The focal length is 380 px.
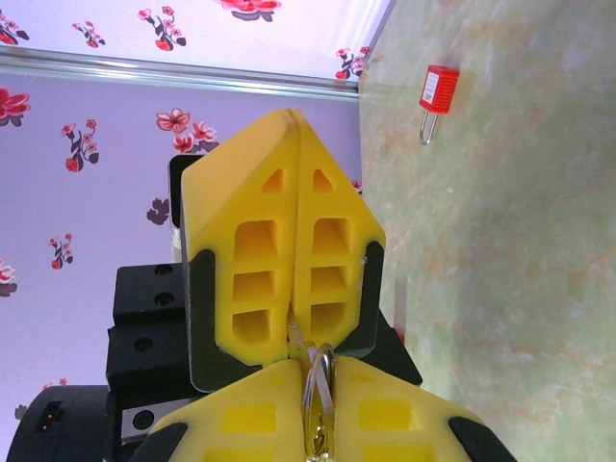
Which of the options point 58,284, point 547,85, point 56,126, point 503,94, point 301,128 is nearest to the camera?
point 301,128

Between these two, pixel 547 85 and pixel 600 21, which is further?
pixel 547 85

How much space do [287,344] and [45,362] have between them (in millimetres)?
759

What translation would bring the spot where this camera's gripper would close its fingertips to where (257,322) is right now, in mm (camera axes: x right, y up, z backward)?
(-16, 13, -5)

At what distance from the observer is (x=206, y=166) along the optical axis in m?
0.097

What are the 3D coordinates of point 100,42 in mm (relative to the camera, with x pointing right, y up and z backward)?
(-415, 373, -733)

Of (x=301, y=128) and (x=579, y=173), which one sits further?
(x=579, y=173)

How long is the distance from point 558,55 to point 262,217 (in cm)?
29.0

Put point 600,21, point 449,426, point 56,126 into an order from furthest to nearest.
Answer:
point 56,126
point 600,21
point 449,426

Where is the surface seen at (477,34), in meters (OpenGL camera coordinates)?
(0.165, 0.195, -0.365)

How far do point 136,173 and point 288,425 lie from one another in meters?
0.793

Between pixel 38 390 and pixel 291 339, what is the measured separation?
0.770 m

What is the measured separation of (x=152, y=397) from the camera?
0.120 m

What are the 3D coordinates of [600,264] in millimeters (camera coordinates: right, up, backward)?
(179, -20, -230)

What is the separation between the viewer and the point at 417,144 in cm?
49.1

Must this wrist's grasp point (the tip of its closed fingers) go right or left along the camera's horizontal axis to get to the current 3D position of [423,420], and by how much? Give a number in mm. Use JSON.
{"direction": "right", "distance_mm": 17}

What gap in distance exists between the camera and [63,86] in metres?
0.768

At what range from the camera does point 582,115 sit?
24.6 centimetres

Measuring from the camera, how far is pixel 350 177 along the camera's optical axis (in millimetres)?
842

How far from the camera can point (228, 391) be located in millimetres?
75

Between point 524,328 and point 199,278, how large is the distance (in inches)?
11.37

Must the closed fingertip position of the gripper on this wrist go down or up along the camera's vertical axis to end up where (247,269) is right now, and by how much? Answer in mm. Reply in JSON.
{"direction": "up", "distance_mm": 28}

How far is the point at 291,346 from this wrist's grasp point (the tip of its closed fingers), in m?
0.011

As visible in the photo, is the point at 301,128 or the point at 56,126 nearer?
the point at 301,128

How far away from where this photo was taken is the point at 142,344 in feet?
0.416

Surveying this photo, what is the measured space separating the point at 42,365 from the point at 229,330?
0.760 meters

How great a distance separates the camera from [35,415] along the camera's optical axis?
0.131 metres
